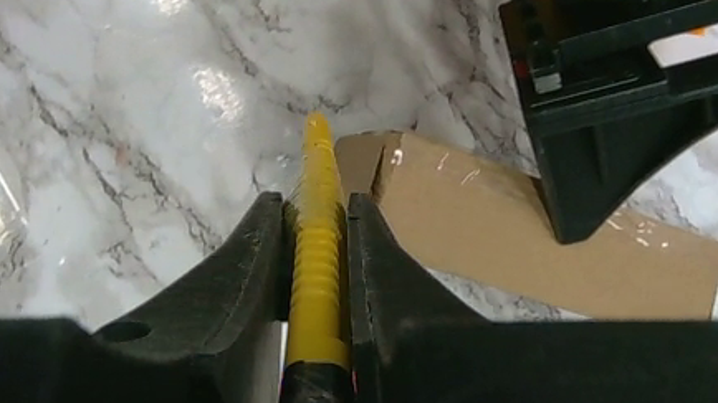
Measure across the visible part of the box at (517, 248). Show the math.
Physical span ≈ 4.5 cm
Edges: (503, 290), (536, 193)
Span in the image = √((536 − 503)² + (290 − 193)²) = 102 px
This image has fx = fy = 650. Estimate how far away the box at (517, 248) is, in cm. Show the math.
Depth = focal length × physical span ÷ span in the image = 650 × 4.5 ÷ 102 = 28.7 cm
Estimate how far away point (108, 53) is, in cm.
33.6
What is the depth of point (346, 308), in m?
0.10
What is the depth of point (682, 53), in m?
0.43
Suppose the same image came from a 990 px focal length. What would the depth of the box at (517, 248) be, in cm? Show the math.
Depth = focal length × physical span ÷ span in the image = 990 × 4.5 ÷ 102 = 43.7 cm
